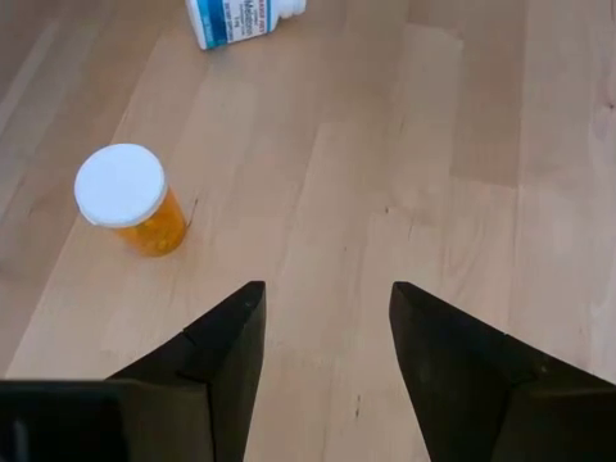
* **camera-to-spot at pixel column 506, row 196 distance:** 288 millimetres
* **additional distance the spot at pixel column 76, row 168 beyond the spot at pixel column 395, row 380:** 40 millimetres
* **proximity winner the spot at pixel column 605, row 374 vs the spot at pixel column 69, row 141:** the spot at pixel column 605, row 374
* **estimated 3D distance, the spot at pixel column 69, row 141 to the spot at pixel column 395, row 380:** 275 millimetres
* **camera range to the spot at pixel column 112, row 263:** 261 millimetres
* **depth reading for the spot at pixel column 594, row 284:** 268 millimetres
